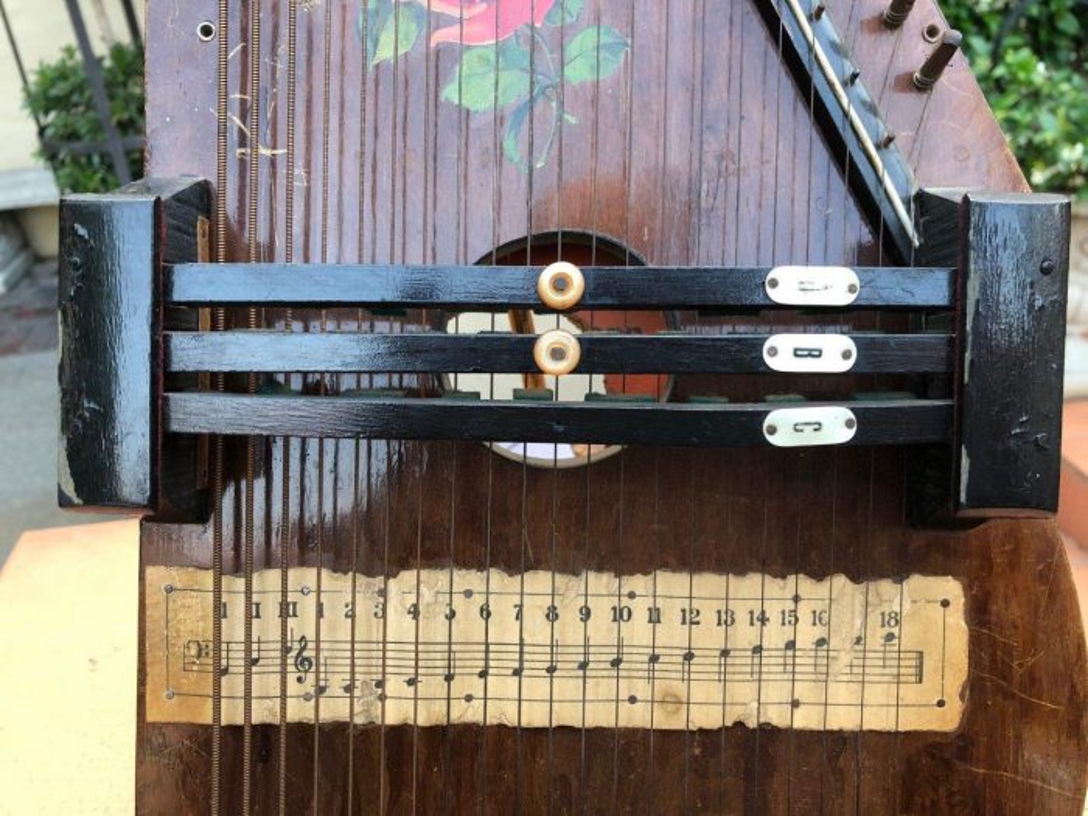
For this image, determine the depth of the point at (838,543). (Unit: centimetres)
52.3 centimetres

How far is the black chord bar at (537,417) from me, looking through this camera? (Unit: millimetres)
466 millimetres

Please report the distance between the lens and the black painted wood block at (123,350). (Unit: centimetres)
46.2 centimetres

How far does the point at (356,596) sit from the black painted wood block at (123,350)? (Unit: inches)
4.2 inches

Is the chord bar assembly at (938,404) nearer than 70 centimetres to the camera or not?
yes

